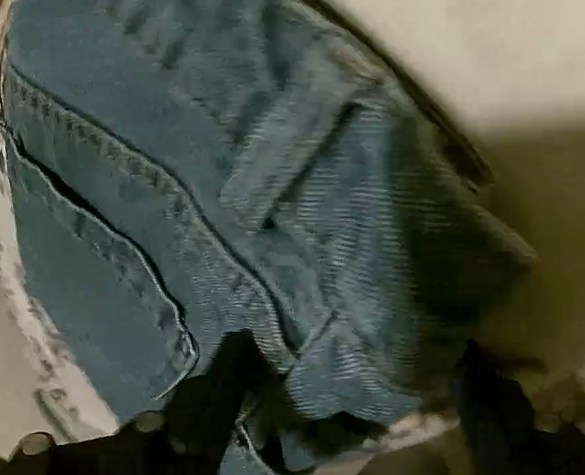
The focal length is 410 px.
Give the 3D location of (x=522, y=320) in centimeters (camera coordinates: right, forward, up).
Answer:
(6.6, 10.4, -2.4)

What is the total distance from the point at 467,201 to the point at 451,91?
30 mm

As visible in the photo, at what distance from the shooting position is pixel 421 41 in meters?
0.092

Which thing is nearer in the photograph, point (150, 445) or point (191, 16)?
point (150, 445)

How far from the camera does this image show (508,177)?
0.092 metres

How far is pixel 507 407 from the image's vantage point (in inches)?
2.95

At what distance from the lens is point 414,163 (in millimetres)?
85

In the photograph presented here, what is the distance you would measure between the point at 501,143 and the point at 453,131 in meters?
0.013

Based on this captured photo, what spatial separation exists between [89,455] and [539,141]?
0.126m

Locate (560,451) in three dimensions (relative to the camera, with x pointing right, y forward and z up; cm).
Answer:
(5.0, 5.9, -4.2)

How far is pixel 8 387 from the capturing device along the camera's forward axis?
1.246 metres

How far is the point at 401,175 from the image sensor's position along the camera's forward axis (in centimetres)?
8.6

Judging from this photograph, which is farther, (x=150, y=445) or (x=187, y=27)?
(x=187, y=27)

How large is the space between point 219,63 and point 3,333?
175.5 centimetres

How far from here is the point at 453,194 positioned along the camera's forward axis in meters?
0.085

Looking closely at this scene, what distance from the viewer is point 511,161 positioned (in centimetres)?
9.1

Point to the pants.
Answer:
(163, 156)
